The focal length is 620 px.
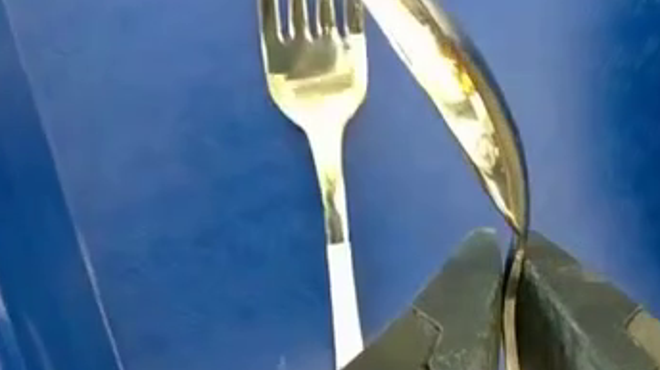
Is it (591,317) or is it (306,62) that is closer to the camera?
(591,317)

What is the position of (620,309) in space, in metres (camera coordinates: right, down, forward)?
(0.035, 0.015, 0.070)

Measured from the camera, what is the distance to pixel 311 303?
0.176 metres

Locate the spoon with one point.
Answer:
(428,68)

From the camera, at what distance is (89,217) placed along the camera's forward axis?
17.2 cm

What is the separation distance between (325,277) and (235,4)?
79 mm

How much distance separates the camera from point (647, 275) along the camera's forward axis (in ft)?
0.598

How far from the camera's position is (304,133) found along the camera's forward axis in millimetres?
176

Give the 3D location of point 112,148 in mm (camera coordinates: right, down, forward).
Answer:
(-55, -10, 173)

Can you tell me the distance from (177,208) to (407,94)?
69 mm

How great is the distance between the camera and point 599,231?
181mm

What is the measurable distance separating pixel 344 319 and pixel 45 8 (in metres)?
0.111

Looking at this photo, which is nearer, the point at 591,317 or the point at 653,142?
the point at 591,317

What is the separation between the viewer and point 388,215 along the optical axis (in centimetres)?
17.6

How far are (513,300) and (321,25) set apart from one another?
0.107 meters

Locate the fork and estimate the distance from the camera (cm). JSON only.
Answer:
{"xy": [313, 114], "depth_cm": 17.2}

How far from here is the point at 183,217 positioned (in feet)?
0.574

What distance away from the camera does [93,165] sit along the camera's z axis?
17.3 centimetres
